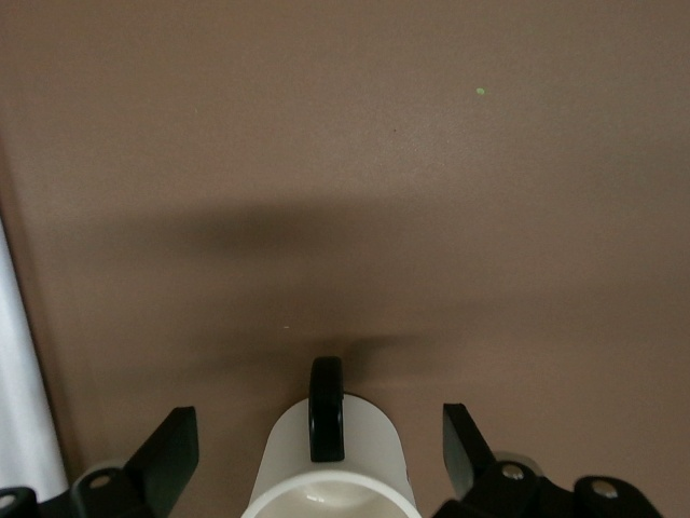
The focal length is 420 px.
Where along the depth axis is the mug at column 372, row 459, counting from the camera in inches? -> 8.3
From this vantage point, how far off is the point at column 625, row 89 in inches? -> 9.1
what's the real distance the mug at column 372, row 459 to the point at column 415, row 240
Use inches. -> 4.8
